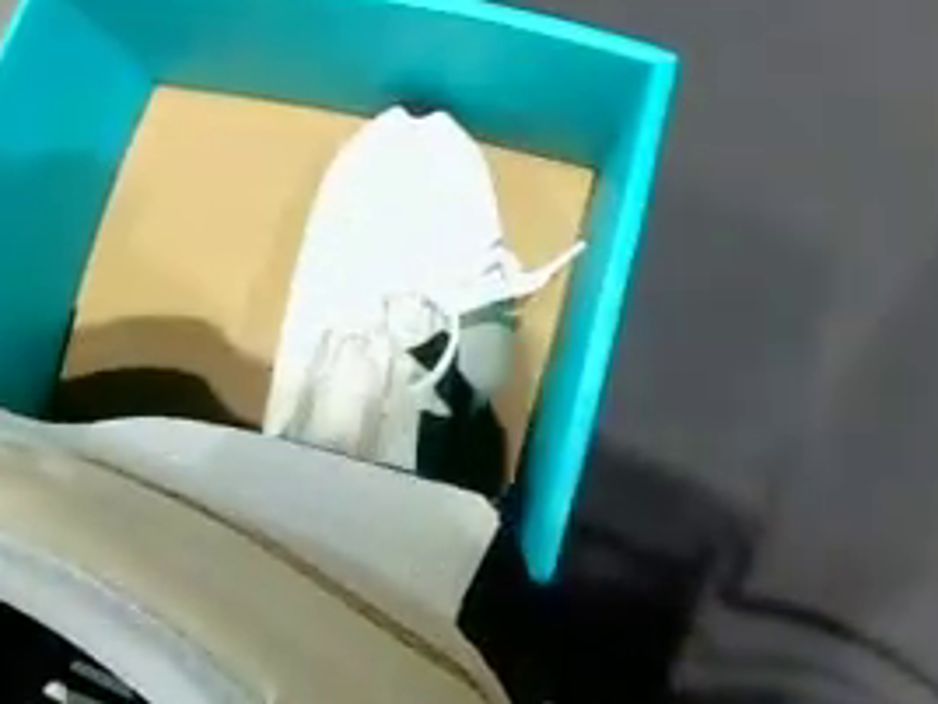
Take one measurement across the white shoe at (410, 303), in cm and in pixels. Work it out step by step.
Actual span ~ 11.3 cm
Opposite edges: (305, 242), (508, 360)
Apparent span = sqrt((508 - 305)**2 + (360 - 242)**2) = 235 px
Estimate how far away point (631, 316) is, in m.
0.40
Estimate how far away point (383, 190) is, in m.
0.32
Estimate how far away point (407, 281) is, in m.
0.31
